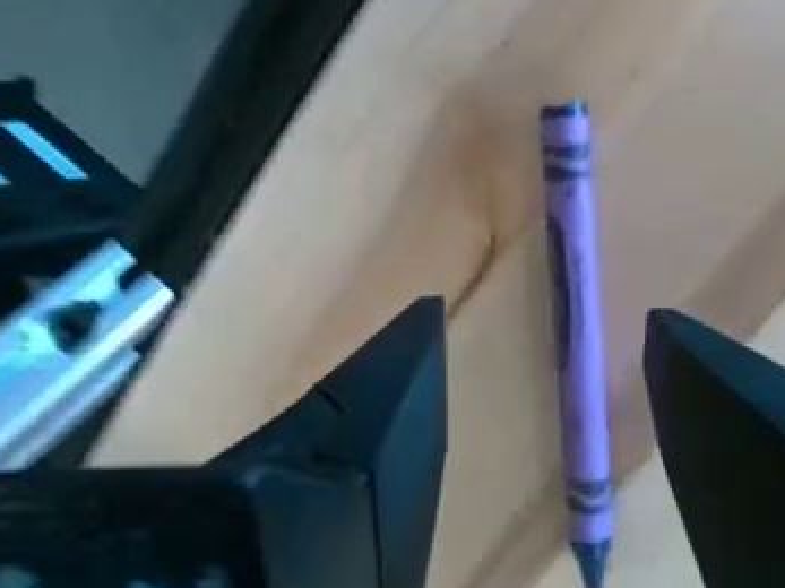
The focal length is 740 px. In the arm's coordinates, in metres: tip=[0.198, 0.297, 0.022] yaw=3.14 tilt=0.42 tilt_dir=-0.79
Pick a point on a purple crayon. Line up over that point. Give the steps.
Purple crayon: pixel (571, 344)
Going straight down, the gripper lands at: (596, 302)
Gap right in the picture ≈ -0.004 m
Gap up in the picture ≈ -0.008 m
Picture right, in the arm's axes = (cos(yaw), sin(yaw)) = (cos(3.14), sin(3.14)) = (-1.000, 0.002)
Picture up, in the arm's axes = (-sin(yaw), cos(yaw)) = (-0.002, -1.000)
Move = gap right × picture right + gap up × picture up = -0.004 × (-1.000, 0.002) + (-0.008) × (-0.002, -1.000) = (0.004, 0.008) m
Target = tip + move = (0.198, 0.297) + (0.004, 0.008) = (0.202, 0.305) m
Distance to move = √(0.004² + 0.008²) = 0.009 m
Lined up before moving (within 0.02 m)? 0.009 < 0.02, so yes
